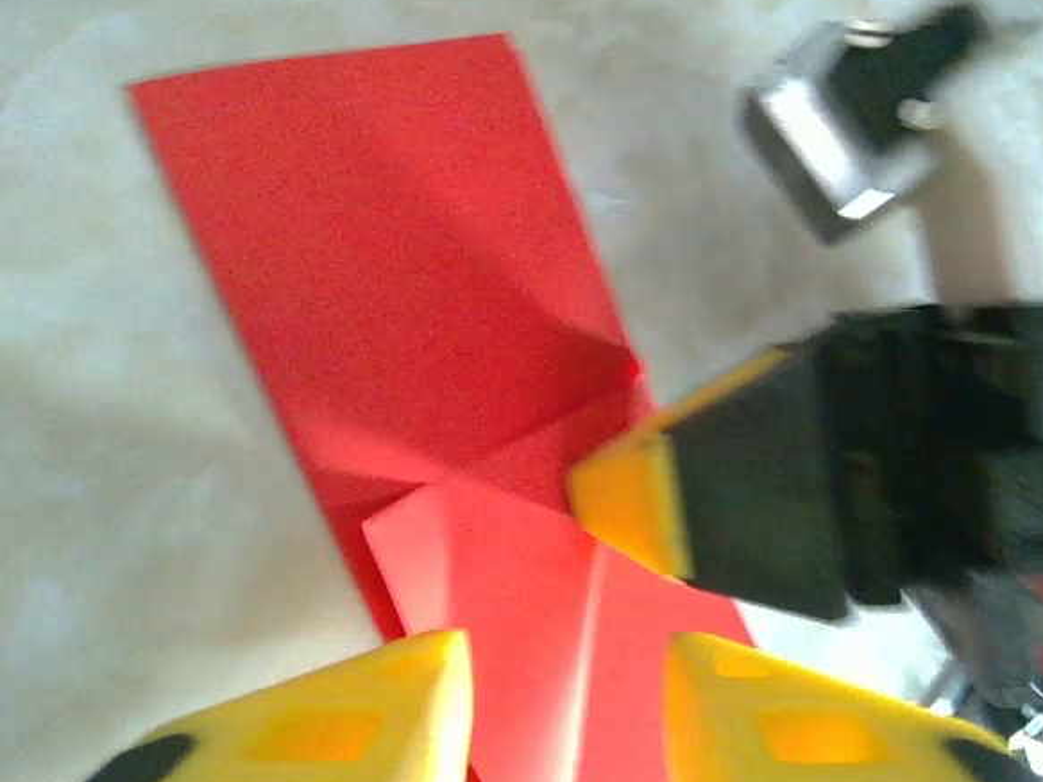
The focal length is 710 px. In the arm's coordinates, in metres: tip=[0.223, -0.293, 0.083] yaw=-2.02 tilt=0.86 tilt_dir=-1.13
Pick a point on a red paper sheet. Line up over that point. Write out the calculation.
Red paper sheet: at (380, 210)
Where the gripper would land: (367, 613)
Offset right in the picture ≈ -0.004 m
Offset up in the picture ≈ 0.090 m
Picture right, in the arm's axes = (cos(yaw), sin(yaw)) = (cos(-2.02), sin(-2.02)) = (-0.434, -0.901)
Picture up, in the arm's axes = (-sin(yaw), cos(yaw)) = (0.901, -0.434)
Move = offset right · picture right + offset up · picture up = -0.004 · (-0.434, -0.901) + 0.090 · (0.901, -0.434) = (0.083, -0.035) m
Target = tip + move = (0.223, -0.293) + (0.083, -0.035) = (0.306, -0.328) m
Length of the move = √(0.083² + (-0.035)²) = 0.090 m
Lined up to begin with (within 0.02 m)? 0.090 ≥ 0.02, so no
